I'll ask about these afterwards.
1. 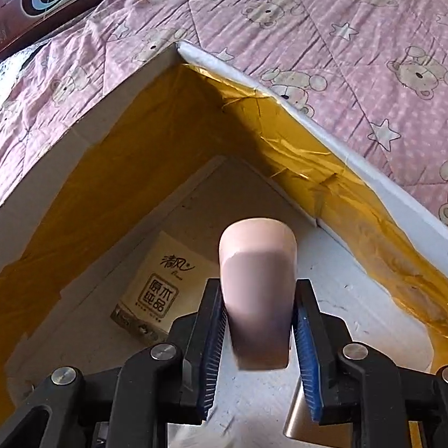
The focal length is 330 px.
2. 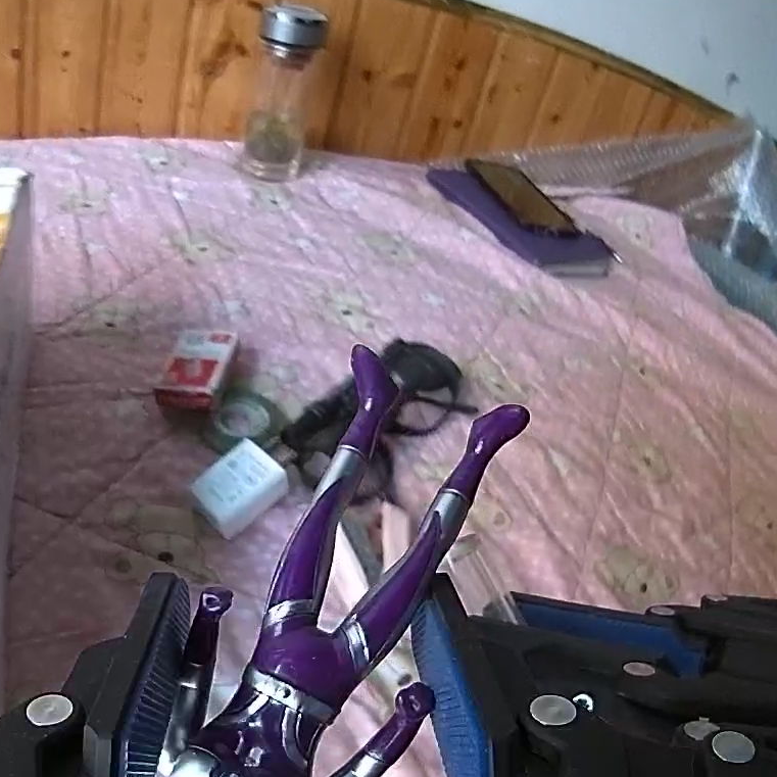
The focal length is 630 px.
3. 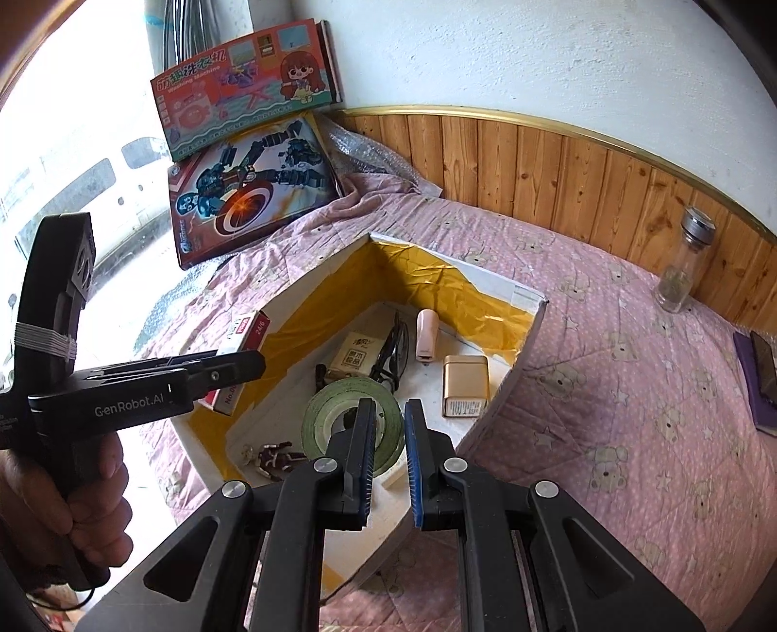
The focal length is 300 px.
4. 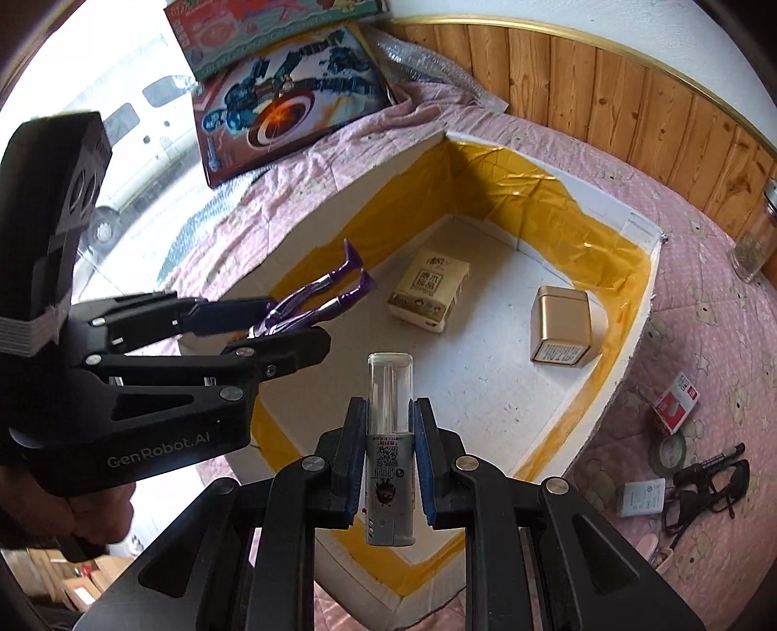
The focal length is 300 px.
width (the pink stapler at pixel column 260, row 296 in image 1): 0.9 inches
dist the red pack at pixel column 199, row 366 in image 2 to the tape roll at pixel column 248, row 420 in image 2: 1.7 inches
